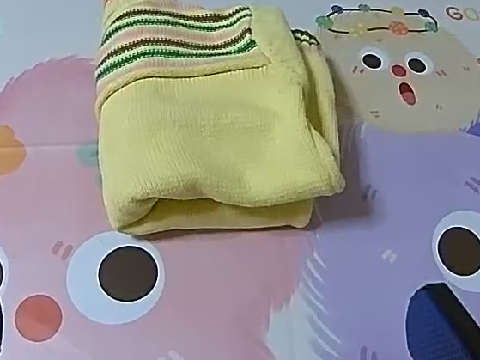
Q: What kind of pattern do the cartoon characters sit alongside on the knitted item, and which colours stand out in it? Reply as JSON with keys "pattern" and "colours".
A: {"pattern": "stripes", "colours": ["green", "brown", "pink"]}
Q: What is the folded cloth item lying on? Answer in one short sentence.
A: It is lying on a surface printed with fuzzy cartoon characters.
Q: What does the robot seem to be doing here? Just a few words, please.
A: Folding a knit garment
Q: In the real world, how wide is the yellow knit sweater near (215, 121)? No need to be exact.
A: 17 cm.
